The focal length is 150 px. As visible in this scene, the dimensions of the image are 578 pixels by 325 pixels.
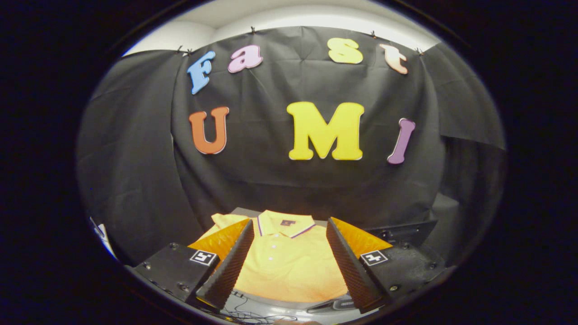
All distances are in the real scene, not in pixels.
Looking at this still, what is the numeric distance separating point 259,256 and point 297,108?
0.644m

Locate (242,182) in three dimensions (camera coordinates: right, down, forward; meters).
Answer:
(-0.280, 0.118, 0.768)

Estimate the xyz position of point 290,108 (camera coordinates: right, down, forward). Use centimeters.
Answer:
(-1.2, -29.1, 62.1)

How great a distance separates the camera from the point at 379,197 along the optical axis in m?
0.701

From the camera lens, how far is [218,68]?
57.7 centimetres

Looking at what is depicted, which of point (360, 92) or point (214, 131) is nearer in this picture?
point (360, 92)

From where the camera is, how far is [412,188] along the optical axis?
2.067 feet

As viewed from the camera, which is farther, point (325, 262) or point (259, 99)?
point (259, 99)

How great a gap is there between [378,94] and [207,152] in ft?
3.256

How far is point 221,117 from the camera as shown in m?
0.673

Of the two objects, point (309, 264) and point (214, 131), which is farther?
point (214, 131)

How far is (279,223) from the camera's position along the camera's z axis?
1.187 feet

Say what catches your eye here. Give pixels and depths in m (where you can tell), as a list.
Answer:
- yellow polo shirt [285,266]: 0.225 m
- bench [266,303]

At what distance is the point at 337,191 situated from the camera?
2.370 feet

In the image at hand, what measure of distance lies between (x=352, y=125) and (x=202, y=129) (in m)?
0.812

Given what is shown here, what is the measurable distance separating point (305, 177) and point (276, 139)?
0.256 meters

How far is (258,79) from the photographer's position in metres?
0.586

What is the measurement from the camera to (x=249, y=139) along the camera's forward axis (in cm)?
69.5
